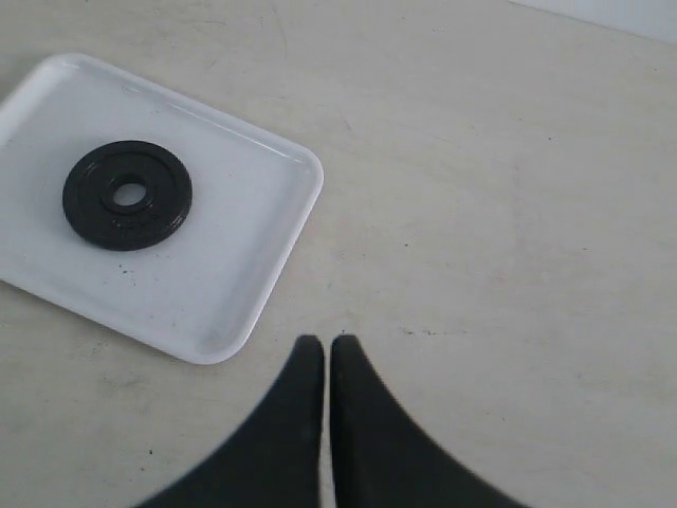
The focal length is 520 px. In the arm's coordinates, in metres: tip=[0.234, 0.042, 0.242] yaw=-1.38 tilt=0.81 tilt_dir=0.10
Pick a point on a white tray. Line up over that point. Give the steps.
White tray: pixel (188, 295)
Where the gripper would land: (289, 444)
Offset right in the picture ≈ -0.077 m
Offset up in the picture ≈ 0.098 m
Picture right, in the arm's axes = (cos(yaw), sin(yaw)) = (cos(-1.38), sin(-1.38)) = (0.190, -0.982)
Picture up, in the arm's axes = (-sin(yaw), cos(yaw)) = (0.982, 0.190)
Move = offset right · picture right + offset up · picture up = -0.077 · (0.190, -0.982) + 0.098 · (0.982, 0.190) = (0.082, 0.094) m
New position = tip + move = (0.234, 0.042) + (0.082, 0.094) = (0.316, 0.136) m
Length of the move = √(0.082² + 0.094²) = 0.125 m
Lined up to begin with (within 0.02 m)? 0.125 ≥ 0.02, so no
